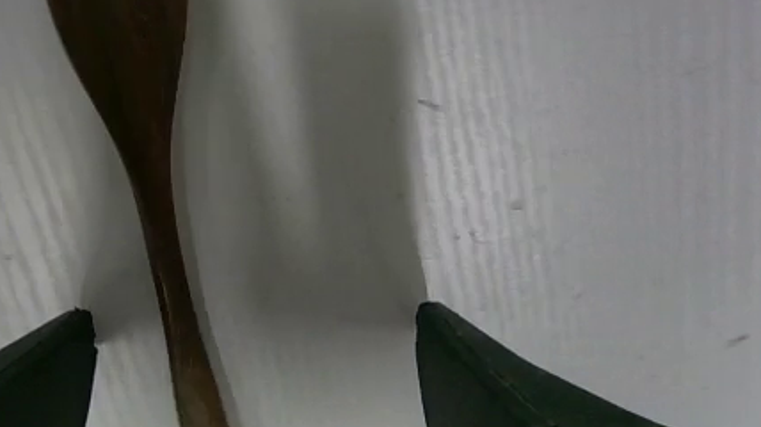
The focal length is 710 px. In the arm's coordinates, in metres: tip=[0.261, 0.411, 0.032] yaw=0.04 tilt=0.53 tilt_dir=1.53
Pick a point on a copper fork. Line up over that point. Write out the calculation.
Copper fork: at (120, 13)
Where the gripper would land: (254, 314)
Gap right in the picture ≈ -0.023 m
Gap up in the picture ≈ 0.063 m
Picture right, in the arm's axes = (cos(yaw), sin(yaw)) = (cos(0.04), sin(0.04)) = (0.999, 0.040)
Picture up, in the arm's axes = (-sin(yaw), cos(yaw)) = (-0.040, 0.999)
Move = gap right × picture right + gap up × picture up = -0.023 × (0.999, 0.040) + 0.063 × (-0.040, 0.999) = (-0.025, 0.062) m
Target = tip + move = (0.261, 0.411) + (-0.025, 0.062) = (0.236, 0.473) m
Distance to move = √((-0.025)² + 0.062²) = 0.067 m
Already lined up (within 0.02 m)? 0.067 ≥ 0.02, so no
